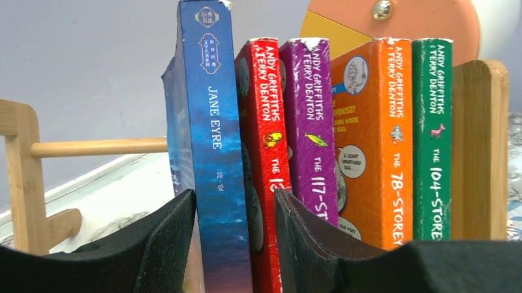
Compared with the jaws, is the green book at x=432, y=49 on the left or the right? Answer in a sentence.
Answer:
Pretty sure it's right.
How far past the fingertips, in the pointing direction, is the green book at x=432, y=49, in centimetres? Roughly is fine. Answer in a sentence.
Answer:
That'd be 7 centimetres.
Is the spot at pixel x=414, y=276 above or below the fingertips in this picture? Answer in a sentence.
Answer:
In the picture, the spot at pixel x=414, y=276 is below the fingertips.
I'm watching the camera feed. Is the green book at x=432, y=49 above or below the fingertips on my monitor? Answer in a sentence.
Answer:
The green book at x=432, y=49 appears above the fingertips in the camera image.
